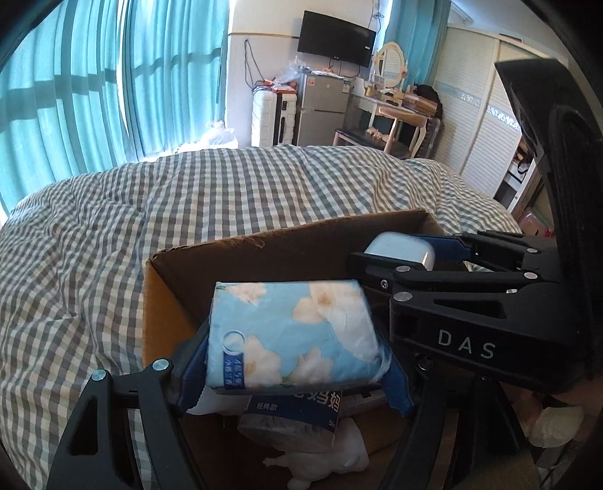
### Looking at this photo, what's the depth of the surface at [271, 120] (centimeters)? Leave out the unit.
147.4

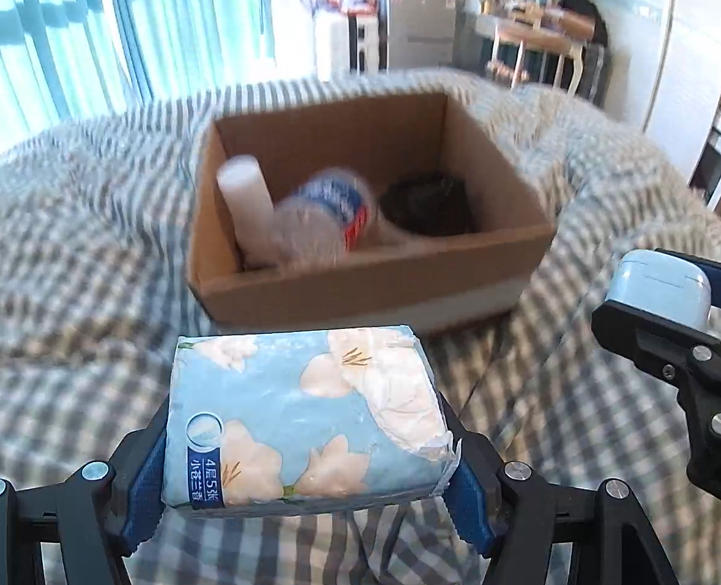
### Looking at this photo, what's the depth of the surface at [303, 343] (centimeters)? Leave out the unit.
10.1

